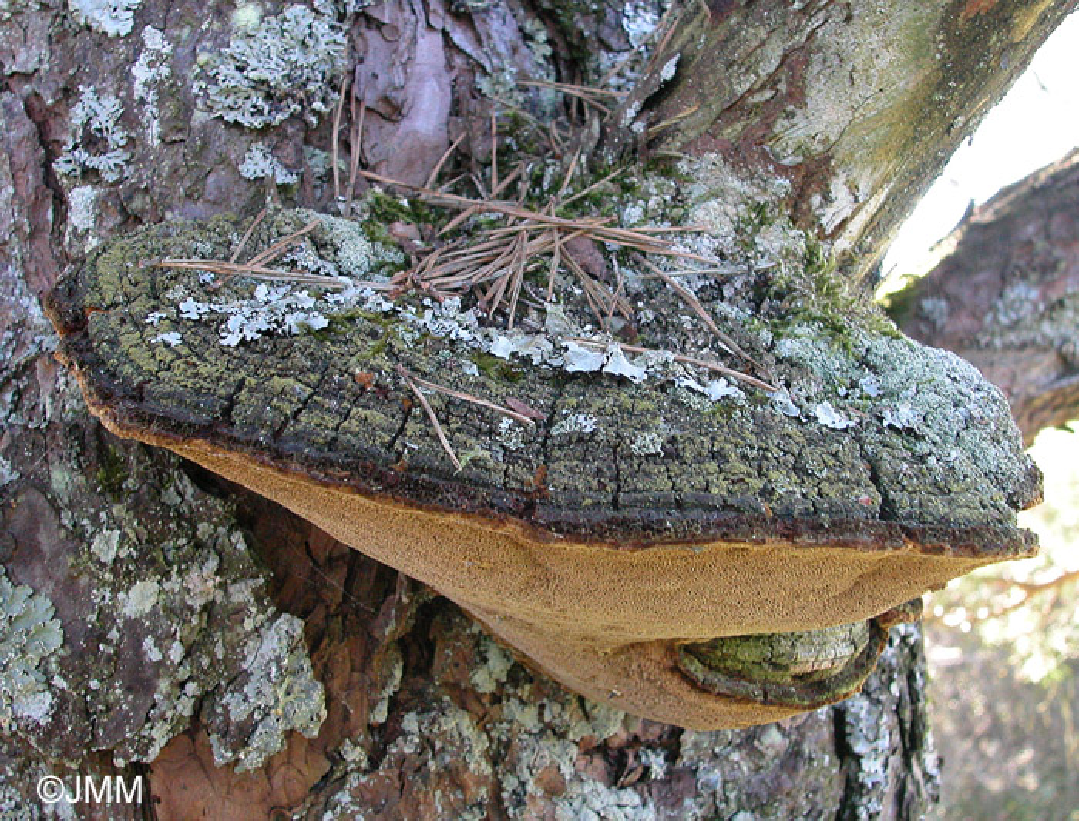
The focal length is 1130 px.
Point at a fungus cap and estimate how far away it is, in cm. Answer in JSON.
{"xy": [551, 489], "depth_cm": 19.4}
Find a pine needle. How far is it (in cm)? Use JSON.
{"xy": [430, 416], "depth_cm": 20.2}
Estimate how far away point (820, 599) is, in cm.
22.4
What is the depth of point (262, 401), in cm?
20.0
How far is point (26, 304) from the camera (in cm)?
26.9
